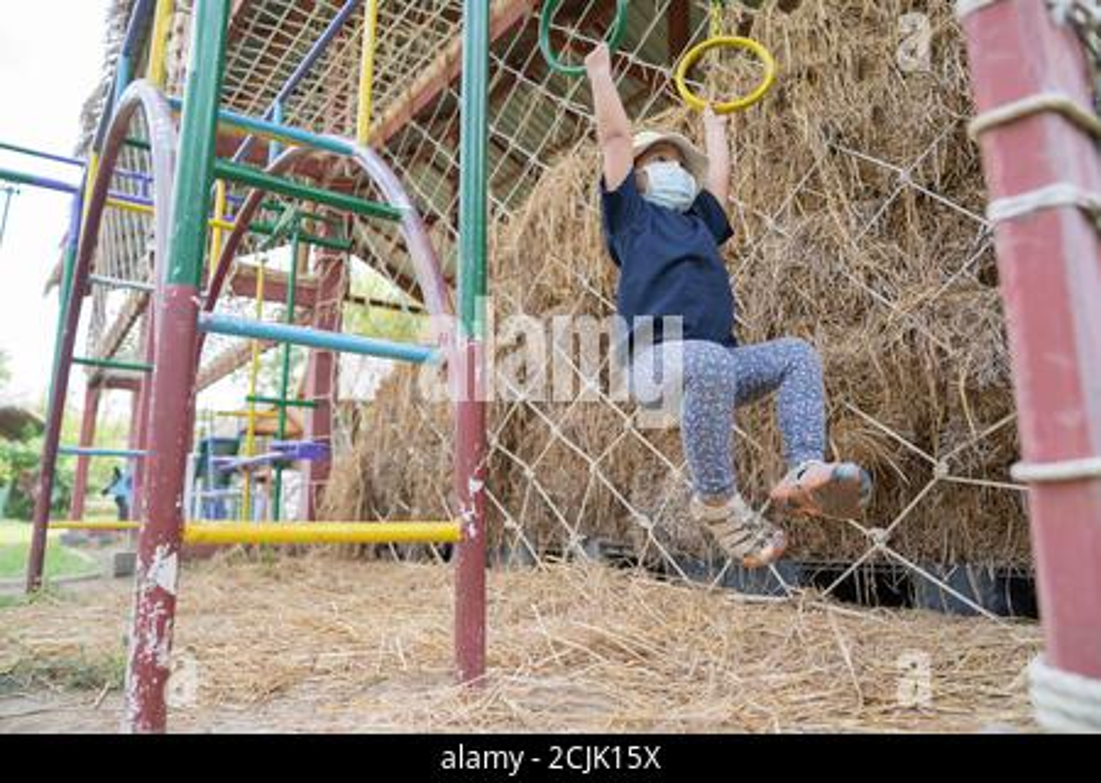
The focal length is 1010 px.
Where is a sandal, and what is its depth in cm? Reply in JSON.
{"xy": [823, 490], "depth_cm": 163.9}
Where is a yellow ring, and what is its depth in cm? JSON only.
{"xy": [725, 45], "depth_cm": 214.0}
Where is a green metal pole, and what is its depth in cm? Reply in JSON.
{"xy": [287, 368], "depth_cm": 400.9}
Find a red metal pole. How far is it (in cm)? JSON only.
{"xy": [470, 510], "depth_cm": 170.6}
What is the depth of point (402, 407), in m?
3.809
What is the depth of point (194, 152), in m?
1.489
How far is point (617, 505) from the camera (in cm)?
280.7
